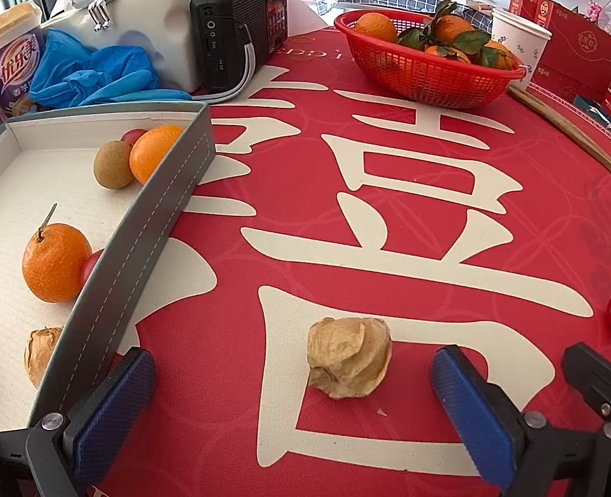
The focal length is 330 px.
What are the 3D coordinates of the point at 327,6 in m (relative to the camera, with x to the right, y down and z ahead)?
(0.110, -1.067, 1.154)

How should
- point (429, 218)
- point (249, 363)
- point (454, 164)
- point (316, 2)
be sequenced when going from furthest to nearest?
point (316, 2) → point (454, 164) → point (429, 218) → point (249, 363)

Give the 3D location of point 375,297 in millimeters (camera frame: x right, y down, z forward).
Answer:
(29, 20, 132)

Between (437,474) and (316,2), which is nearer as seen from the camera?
(437,474)

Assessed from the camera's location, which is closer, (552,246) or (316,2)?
(552,246)

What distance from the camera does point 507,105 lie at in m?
0.26

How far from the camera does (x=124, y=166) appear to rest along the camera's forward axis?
15.4 centimetres

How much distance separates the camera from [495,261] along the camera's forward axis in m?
0.14

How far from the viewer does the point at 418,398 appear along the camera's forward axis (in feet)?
0.35

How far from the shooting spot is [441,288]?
13.4cm

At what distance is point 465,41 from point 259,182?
194 mm

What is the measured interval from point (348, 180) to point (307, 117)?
0.07 metres

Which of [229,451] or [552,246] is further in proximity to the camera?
[552,246]

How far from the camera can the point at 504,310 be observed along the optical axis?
127 mm

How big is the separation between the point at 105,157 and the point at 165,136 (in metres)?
0.04

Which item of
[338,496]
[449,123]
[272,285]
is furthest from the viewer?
[449,123]

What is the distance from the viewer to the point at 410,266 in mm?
141

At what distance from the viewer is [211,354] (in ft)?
0.38

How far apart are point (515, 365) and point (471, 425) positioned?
2.14 inches

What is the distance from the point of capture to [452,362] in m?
0.10

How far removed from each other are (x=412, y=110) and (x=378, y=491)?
0.798 feet

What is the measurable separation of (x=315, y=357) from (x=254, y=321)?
1.48 inches

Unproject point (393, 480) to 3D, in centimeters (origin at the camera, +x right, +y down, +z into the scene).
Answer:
(3.1, 7.8, 8.8)
